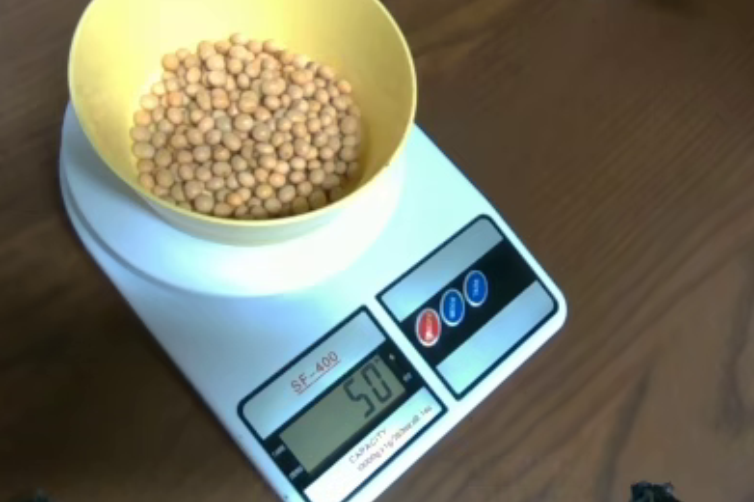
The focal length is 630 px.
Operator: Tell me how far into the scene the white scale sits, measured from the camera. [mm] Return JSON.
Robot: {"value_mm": 257}
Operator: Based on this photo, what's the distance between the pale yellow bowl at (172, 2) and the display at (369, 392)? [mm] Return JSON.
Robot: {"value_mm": 172}
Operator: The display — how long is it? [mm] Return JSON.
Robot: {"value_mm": 52}
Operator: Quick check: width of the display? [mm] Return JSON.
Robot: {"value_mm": 19}
